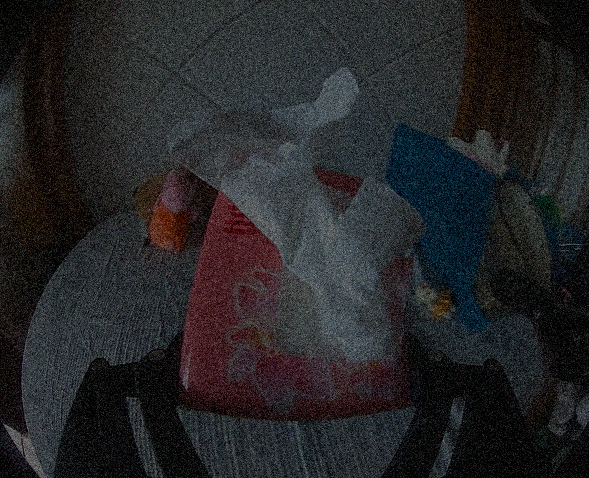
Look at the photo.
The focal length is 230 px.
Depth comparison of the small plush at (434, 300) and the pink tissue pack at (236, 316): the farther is the small plush.
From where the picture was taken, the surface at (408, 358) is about 0.072m away.
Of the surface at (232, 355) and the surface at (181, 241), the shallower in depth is the surface at (232, 355).
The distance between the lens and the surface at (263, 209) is 0.074m.
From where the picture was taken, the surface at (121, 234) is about 0.548m away.
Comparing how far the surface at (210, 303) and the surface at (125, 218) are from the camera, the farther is the surface at (125, 218).
